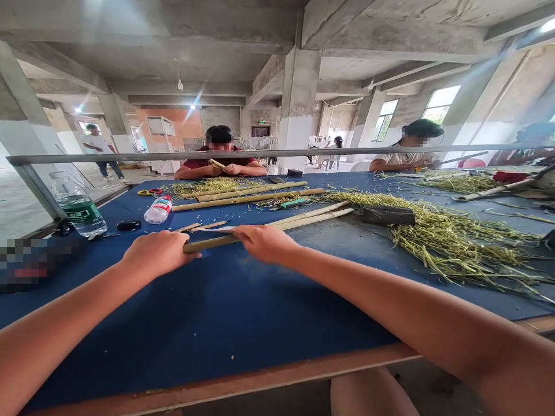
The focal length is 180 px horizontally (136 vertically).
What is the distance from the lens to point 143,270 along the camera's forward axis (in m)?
0.236

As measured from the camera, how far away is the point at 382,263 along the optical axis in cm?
42.6

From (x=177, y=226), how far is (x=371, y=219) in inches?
23.06

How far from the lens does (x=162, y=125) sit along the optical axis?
4181 millimetres

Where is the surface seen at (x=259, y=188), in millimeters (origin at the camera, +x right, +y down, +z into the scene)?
(-93, -128, 875)

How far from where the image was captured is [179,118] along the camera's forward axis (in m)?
6.639

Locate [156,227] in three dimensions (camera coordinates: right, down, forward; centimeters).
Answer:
(-36.4, 7.9, 48.9)

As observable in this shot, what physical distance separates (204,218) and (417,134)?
1.866m

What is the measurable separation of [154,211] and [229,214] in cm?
23.9

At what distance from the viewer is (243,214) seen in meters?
0.614

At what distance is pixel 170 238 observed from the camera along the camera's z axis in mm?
293

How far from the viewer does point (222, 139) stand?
1.170 m

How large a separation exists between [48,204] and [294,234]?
33.81 inches

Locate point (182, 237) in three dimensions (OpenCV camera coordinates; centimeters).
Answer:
(-17.7, 7.2, 31.2)

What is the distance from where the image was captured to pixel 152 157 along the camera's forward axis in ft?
3.004

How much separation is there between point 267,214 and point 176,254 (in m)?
0.379

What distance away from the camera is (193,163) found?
1.241 m
